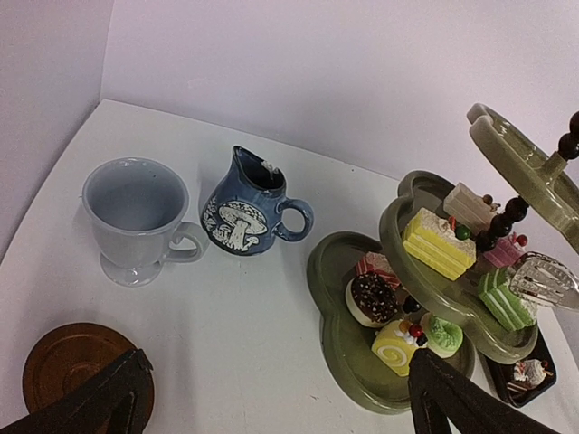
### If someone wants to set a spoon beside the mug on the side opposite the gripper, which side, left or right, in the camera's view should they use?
left

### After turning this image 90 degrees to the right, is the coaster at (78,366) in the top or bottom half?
top

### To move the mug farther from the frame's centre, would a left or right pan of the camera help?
right

